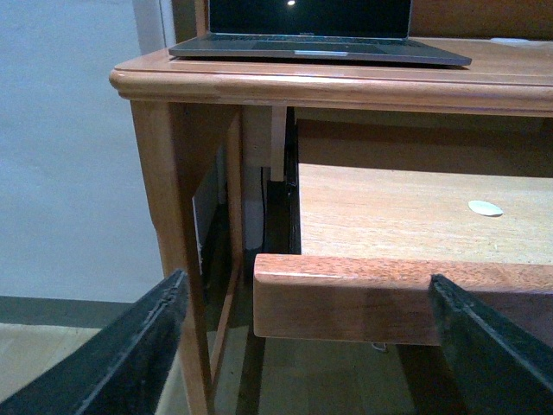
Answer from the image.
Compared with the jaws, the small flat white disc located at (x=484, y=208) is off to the right.
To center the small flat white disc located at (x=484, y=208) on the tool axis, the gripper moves 16 centimeters right and 6 centimeters down.
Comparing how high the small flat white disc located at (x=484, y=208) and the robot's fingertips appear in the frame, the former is higher.
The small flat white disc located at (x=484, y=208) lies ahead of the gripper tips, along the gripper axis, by 16 centimeters.
